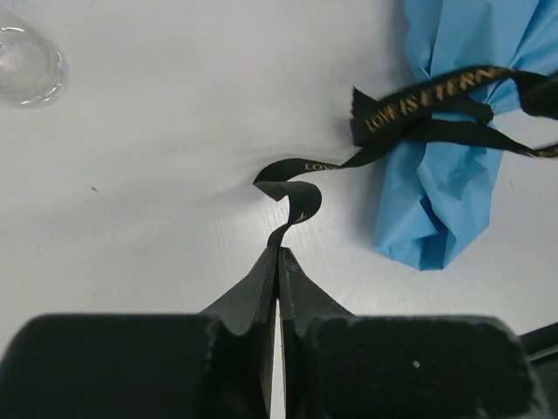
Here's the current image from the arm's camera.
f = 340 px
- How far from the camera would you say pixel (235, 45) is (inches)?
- 13.3 inches
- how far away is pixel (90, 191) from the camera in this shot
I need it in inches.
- 12.5 inches
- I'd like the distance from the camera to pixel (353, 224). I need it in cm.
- 35.3 centimeters
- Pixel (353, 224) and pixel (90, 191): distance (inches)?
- 10.1 inches
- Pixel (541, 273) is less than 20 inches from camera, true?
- yes
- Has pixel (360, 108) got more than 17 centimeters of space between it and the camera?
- yes
